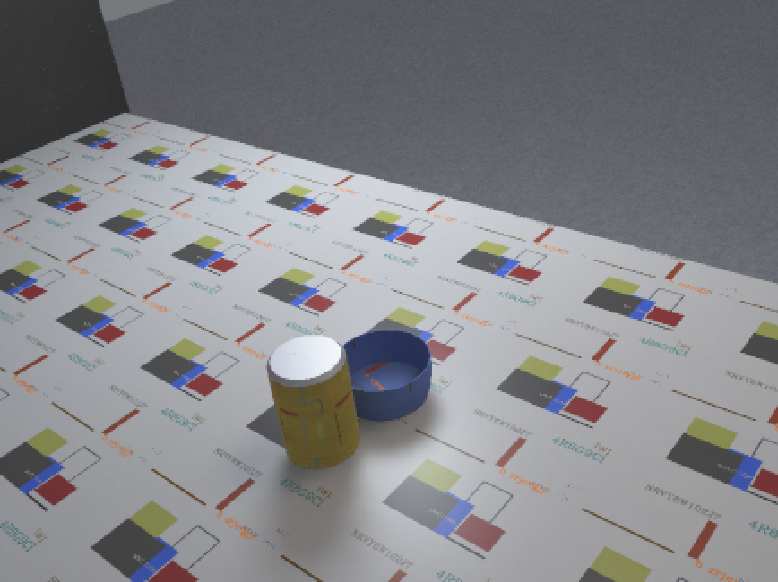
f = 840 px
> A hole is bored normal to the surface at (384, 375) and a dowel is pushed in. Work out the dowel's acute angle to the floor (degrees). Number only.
90
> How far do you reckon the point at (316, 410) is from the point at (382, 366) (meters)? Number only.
0.171
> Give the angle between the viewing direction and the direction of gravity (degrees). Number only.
57
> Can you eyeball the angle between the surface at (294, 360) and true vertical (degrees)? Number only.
90
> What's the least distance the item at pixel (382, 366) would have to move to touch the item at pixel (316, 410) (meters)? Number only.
0.007
